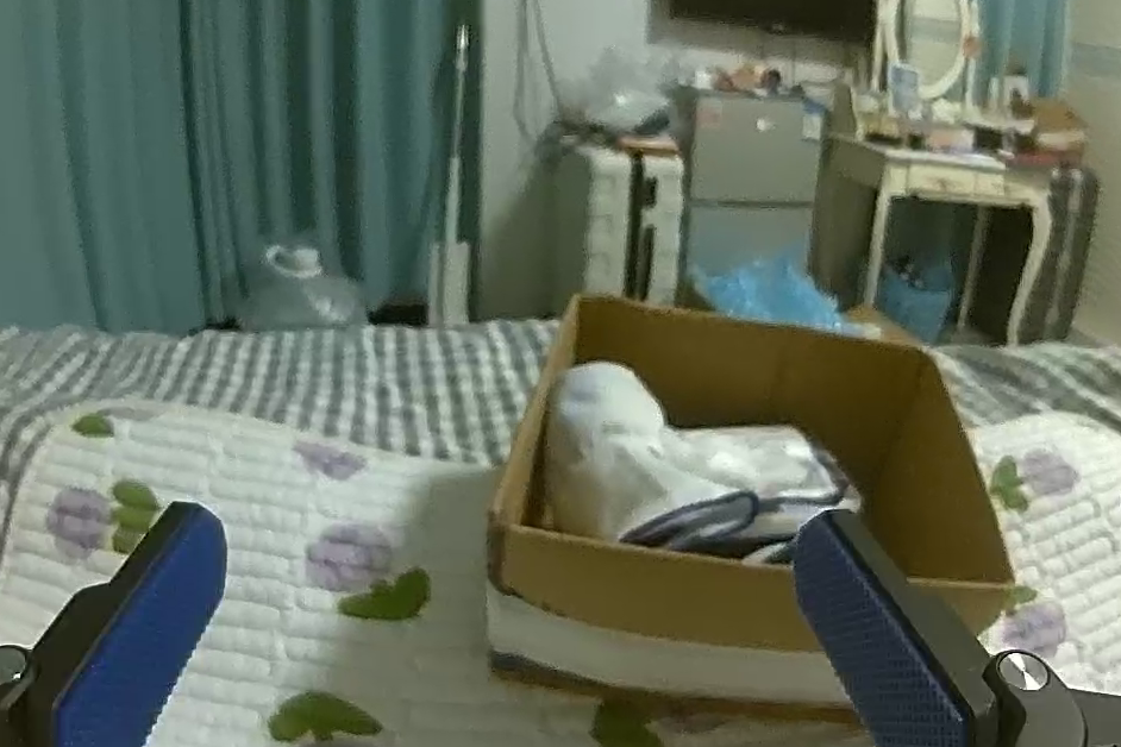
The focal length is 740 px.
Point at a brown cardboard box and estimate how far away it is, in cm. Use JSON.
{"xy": [639, 620], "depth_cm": 25.7}
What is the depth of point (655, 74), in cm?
196.2
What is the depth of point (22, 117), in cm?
110.0
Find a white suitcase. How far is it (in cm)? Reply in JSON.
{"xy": [619, 206], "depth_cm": 179.2}
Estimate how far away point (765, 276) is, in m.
1.630
